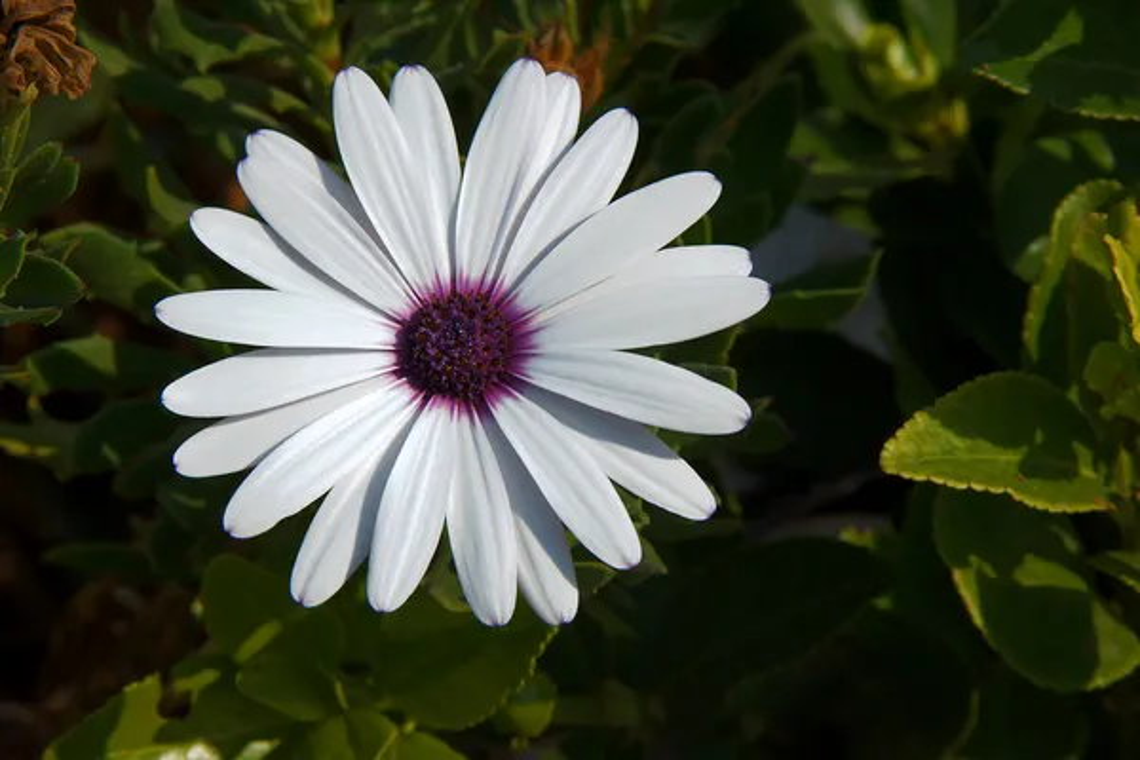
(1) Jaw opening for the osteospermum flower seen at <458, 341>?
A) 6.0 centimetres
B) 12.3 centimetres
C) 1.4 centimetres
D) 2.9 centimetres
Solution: A)
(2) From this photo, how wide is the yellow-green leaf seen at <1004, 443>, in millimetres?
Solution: 14 millimetres
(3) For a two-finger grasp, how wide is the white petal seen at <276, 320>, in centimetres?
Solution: 0.5 centimetres
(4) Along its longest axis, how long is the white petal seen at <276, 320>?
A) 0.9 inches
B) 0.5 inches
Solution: A)
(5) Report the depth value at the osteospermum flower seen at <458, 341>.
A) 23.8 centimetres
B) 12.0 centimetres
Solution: A)
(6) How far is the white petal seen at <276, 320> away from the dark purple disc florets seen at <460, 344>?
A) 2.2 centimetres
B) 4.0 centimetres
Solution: A)
